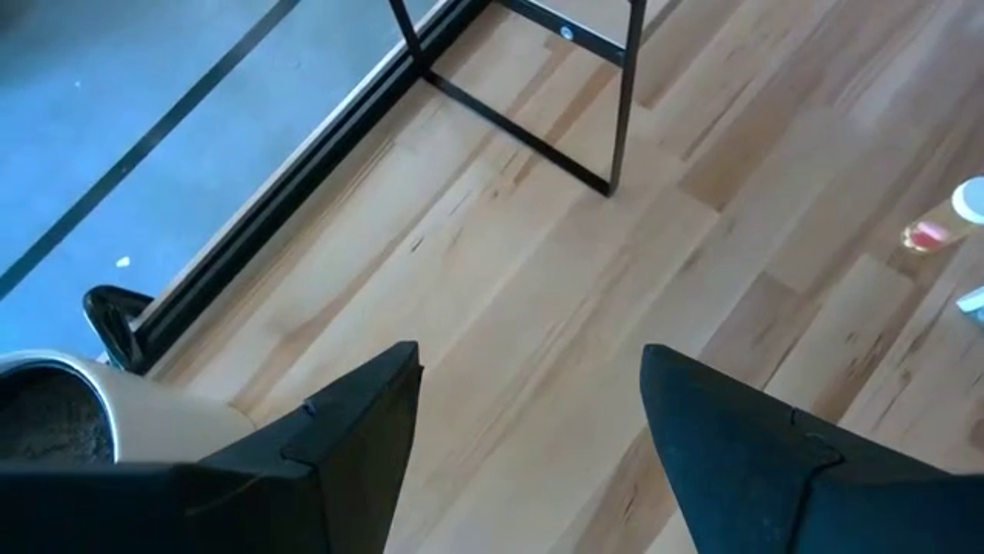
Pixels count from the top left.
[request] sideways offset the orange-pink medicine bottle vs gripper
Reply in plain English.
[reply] From here, 25.3 centimeters to the right.
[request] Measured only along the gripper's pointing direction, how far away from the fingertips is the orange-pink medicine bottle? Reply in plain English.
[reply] 18.2 centimeters forward.
